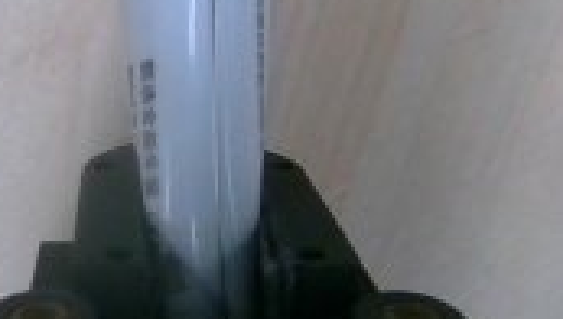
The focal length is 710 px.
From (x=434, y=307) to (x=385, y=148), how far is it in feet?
0.174

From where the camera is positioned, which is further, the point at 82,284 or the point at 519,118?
the point at 519,118

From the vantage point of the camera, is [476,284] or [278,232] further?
[476,284]

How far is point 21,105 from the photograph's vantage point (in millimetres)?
112

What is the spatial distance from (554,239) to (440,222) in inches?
0.80

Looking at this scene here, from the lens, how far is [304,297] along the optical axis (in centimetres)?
7.6

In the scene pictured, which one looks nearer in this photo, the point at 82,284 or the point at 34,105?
the point at 82,284

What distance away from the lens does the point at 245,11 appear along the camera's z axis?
7.3 cm

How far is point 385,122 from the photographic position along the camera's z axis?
127 mm

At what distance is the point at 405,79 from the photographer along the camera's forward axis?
127mm

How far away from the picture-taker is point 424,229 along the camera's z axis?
130mm

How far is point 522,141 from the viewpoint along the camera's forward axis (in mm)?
133

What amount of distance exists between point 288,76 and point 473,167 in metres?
0.036

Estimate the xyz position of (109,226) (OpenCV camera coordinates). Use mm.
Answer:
(-19, 7, 76)

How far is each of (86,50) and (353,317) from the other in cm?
6.5

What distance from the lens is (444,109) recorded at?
129mm

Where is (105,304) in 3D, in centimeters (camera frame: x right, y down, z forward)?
(-1.8, 1.5, 7.1)

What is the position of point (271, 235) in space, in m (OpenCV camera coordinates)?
(-0.001, 0.009, 0.081)

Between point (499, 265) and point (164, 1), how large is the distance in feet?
0.284

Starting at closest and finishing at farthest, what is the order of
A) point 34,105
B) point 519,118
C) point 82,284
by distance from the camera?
point 82,284
point 34,105
point 519,118

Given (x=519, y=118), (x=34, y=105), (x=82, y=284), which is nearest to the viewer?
(x=82, y=284)

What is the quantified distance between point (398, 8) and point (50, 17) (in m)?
0.058

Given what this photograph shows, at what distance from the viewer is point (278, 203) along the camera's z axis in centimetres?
8.7
